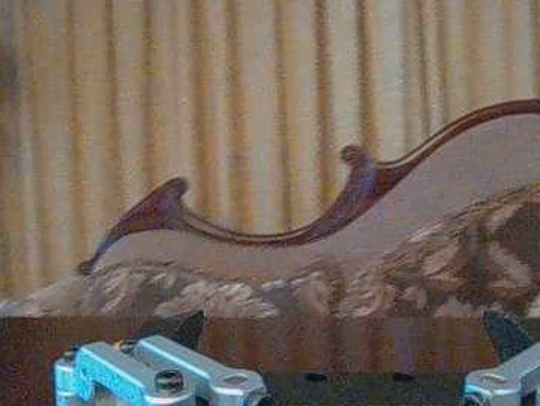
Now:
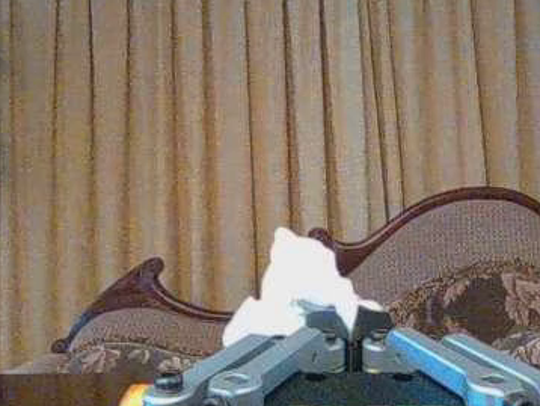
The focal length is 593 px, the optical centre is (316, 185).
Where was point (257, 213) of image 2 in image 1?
[287, 128]
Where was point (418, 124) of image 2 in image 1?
[462, 31]
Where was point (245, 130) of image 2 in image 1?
[272, 39]
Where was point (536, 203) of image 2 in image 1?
out of view
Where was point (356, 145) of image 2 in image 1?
[394, 55]
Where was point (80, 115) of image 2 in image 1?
[97, 25]
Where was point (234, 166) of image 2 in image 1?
[261, 79]
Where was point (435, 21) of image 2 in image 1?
out of view
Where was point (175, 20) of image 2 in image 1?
out of view
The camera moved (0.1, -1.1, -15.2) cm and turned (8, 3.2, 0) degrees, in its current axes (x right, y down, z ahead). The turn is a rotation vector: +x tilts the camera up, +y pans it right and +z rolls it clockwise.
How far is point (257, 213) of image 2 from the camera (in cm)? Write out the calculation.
Same point in image 1: (287, 128)
Lens distortion: small
Without the rotation = (287, 128) rotated by (-8, -3.2, 0) degrees = (254, 211)
Parallax in x = 254 − 257 = -3 px, too small to triangulate
Estimated depth ≈ 248.4 cm
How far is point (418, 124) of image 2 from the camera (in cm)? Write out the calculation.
Same point in image 1: (462, 31)
Lens distortion: small
Without the rotation = (462, 31) rotated by (-8, -3.2, 0) degrees = (424, 118)
Parallax in x = 424 − 418 = 6 px, too small to triangulate
Estimated depth ≈ 248.3 cm
